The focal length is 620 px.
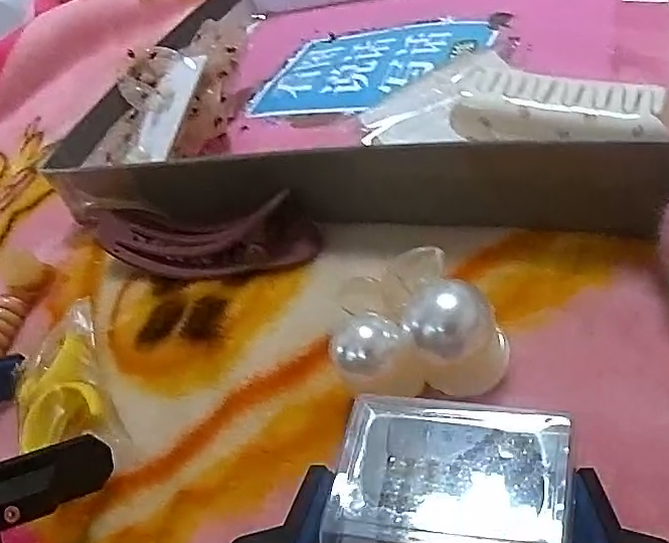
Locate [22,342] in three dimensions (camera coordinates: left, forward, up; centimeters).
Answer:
(14.7, 26.2, -2.9)

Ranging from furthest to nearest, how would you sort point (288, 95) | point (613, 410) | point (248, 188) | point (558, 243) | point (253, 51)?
1. point (253, 51)
2. point (288, 95)
3. point (248, 188)
4. point (558, 243)
5. point (613, 410)

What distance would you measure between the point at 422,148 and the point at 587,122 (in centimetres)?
5.3

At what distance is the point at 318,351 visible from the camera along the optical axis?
192 mm

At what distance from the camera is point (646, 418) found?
14.0 centimetres

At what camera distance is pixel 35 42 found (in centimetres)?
50.6

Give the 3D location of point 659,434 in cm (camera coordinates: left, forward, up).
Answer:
(-8.1, 13.5, -4.1)

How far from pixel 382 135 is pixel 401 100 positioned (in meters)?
0.022

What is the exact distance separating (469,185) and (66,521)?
17.6 cm

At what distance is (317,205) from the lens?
9.23 inches

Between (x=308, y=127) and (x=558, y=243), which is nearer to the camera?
(x=558, y=243)

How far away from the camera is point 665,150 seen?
0.159 metres

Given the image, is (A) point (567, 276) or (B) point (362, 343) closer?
(B) point (362, 343)

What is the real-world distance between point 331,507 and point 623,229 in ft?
0.454

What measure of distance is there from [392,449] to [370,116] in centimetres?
16.5

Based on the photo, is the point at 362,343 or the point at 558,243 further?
the point at 558,243

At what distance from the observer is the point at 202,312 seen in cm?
22.5

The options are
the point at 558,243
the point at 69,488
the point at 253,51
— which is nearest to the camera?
the point at 69,488

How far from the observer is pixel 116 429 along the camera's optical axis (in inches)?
7.92

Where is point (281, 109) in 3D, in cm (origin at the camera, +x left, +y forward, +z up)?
(3.0, 31.6, 8.5)

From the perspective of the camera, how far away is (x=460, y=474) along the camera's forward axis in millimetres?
102

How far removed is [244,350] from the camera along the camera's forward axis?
8.01 inches

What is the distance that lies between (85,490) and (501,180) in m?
0.165
